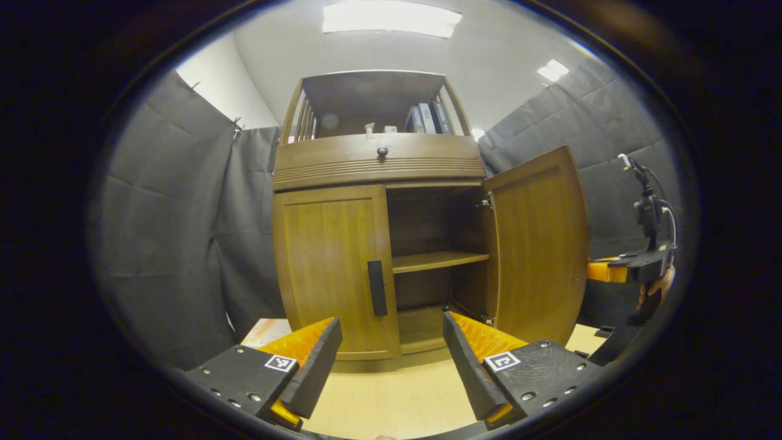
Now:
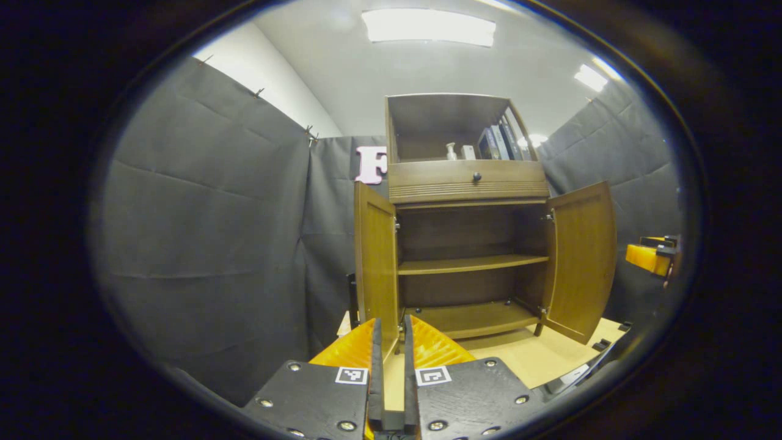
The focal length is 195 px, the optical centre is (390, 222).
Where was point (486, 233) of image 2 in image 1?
[411, 227]
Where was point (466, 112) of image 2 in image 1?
[394, 92]
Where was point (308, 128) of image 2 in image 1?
[235, 120]
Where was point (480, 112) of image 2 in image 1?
[410, 90]
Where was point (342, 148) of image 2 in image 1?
[264, 138]
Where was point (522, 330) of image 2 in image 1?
hidden
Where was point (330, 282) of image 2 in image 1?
[247, 287]
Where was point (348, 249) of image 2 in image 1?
[262, 250]
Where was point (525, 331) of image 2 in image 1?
hidden
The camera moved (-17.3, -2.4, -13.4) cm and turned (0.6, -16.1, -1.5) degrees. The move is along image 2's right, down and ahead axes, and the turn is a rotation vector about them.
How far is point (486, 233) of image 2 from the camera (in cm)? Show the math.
Match in image 1: (411, 227)
Lens distortion: too large to triangulate
Depth: about 91.2 cm
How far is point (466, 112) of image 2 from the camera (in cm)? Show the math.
Match in image 1: (394, 92)
Lens distortion: too large to triangulate
Depth: about 85.1 cm
